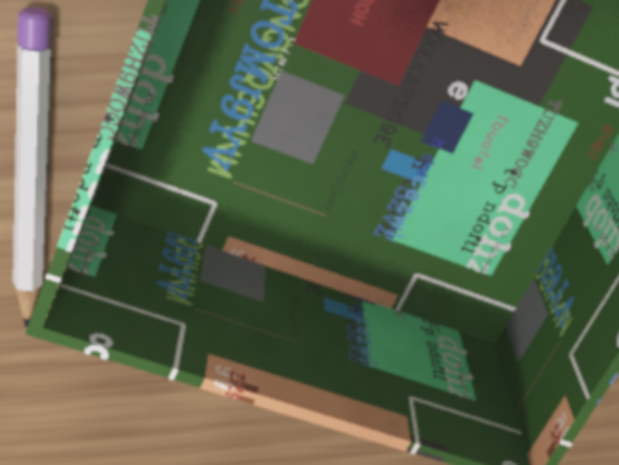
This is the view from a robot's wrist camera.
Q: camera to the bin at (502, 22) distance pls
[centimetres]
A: The distance from the camera to the bin at (502, 22) is 26.3cm.
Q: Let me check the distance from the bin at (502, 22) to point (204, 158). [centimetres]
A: The straight-line distance between the bin at (502, 22) and point (204, 158) is 9.1cm.
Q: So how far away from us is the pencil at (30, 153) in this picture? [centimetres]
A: Seen from the camera, the pencil at (30, 153) lies at a depth of 27.6cm.
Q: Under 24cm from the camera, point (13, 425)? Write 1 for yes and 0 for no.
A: 0
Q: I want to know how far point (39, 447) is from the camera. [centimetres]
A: The camera sees point (39, 447) at a depth of 33.6cm.
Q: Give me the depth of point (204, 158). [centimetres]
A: Point (204, 158) is at a depth of 28.2cm.
